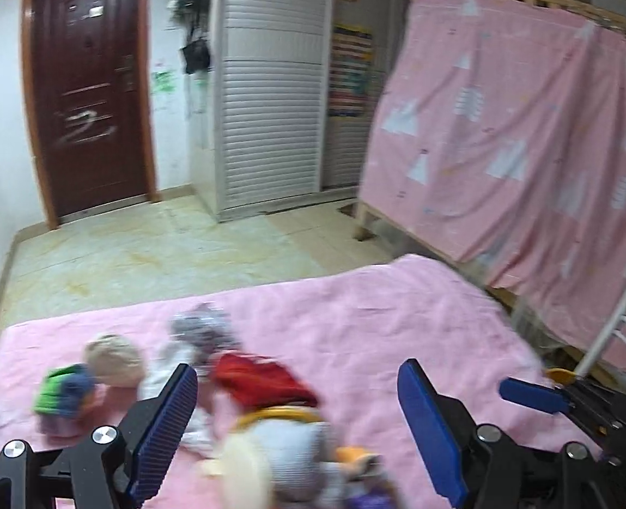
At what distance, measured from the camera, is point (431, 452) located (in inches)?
3.03

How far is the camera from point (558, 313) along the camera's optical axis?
107.4 centimetres

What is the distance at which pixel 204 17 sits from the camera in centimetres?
146.7

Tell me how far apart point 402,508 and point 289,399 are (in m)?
0.107

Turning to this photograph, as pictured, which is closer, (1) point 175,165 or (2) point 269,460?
(2) point 269,460

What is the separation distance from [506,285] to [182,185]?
231.3cm

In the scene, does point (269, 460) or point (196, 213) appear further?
point (196, 213)

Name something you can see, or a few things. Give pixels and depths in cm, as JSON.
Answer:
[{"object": "wardrobe", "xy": [271, 74], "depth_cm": 180.0}, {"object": "beige ball", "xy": [113, 361], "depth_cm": 21.8}, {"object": "pink curtain", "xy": [538, 129], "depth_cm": 109.4}, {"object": "red wrapper", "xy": [260, 380], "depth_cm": 21.8}, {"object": "pink cloth", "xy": [402, 304], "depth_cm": 36.9}, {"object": "silver crumpled wrapper", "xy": [200, 328], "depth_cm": 27.2}]

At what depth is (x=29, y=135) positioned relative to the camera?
1542mm

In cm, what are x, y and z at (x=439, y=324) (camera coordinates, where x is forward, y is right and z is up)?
(34.6, 14.1, -7.5)

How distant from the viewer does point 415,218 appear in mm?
1635

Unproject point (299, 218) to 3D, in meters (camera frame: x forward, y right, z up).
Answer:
(2.254, -0.091, 0.245)

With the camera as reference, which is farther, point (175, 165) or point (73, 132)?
point (175, 165)

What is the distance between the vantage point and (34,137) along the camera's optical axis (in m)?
1.576

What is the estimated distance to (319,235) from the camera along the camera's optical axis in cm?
208.2

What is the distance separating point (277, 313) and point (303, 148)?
201.2 cm

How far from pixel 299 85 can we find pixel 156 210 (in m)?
1.327

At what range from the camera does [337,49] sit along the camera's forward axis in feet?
6.484
